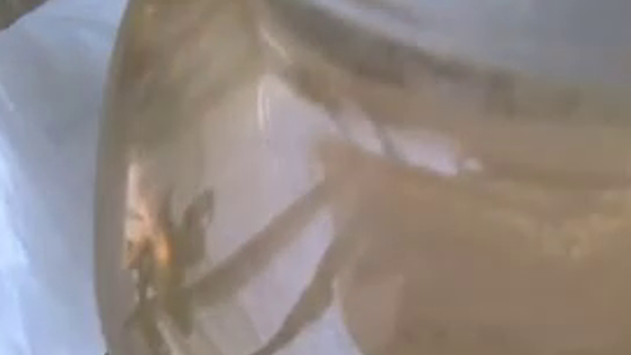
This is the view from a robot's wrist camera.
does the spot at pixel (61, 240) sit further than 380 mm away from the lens no
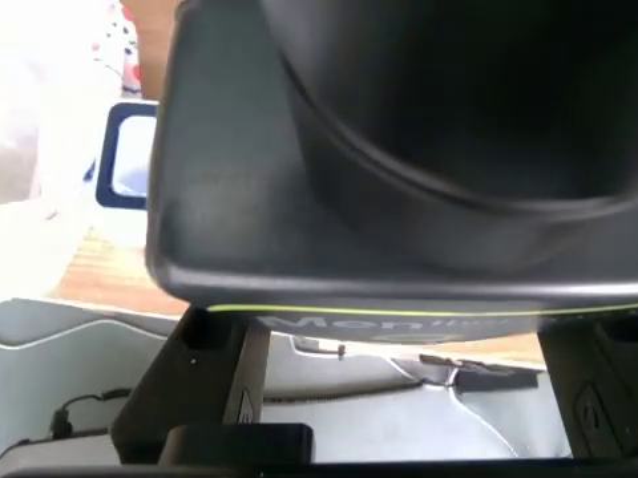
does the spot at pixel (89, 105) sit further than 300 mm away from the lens yes
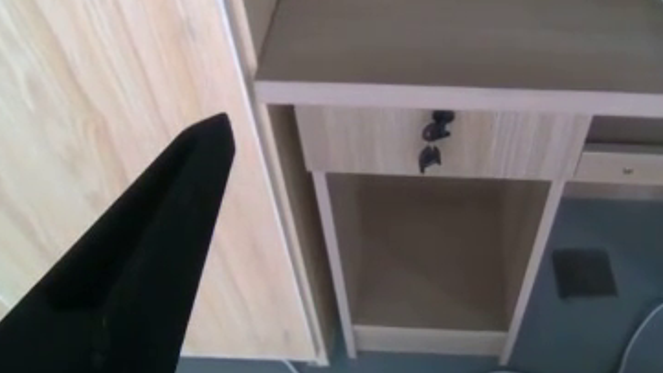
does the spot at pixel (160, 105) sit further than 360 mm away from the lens yes
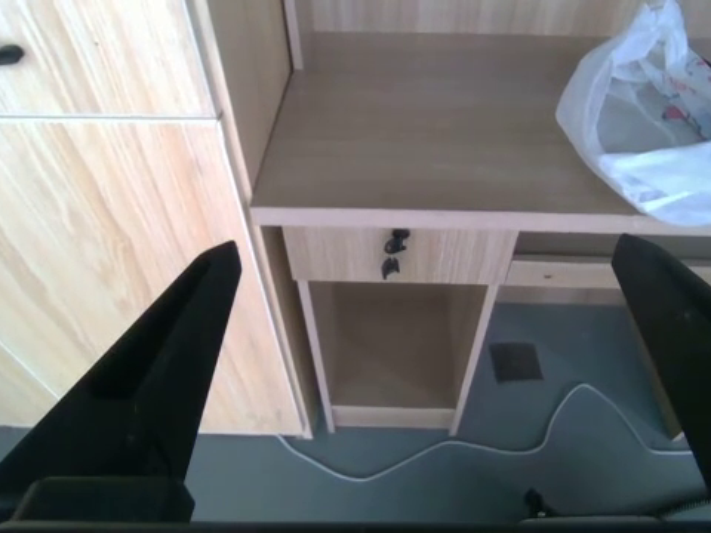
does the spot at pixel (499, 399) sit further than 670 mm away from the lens yes
